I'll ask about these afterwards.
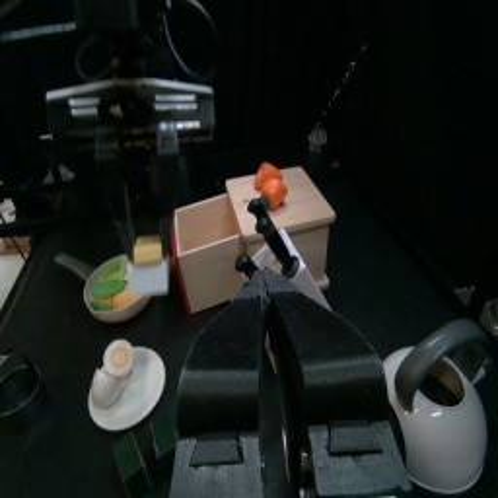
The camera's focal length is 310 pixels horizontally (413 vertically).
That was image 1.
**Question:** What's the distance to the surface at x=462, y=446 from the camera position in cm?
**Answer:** 32.3

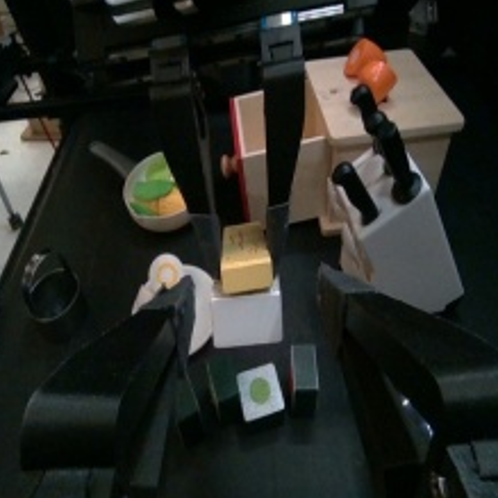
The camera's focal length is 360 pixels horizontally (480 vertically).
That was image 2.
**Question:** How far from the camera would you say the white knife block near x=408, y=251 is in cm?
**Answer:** 34.2

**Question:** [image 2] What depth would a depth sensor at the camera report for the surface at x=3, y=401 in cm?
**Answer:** 37.9

